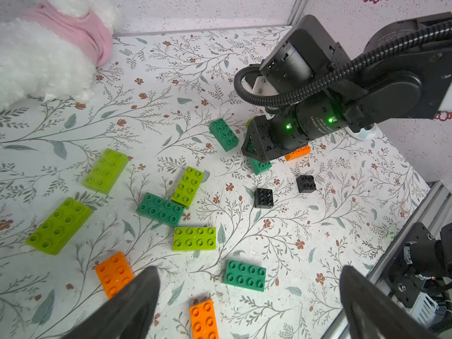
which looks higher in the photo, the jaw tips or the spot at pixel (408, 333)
the jaw tips

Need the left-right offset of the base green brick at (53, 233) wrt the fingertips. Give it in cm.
left 25.6 centimetres

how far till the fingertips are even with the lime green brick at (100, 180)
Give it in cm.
18.6 centimetres

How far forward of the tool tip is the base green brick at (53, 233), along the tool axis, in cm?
12.0 centimetres

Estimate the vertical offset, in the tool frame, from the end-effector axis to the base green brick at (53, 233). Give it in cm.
down 9.4 centimetres

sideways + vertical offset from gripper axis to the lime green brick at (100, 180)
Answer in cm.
left 22.9 centimetres and down 5.8 centimetres

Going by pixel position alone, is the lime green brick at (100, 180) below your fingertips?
no

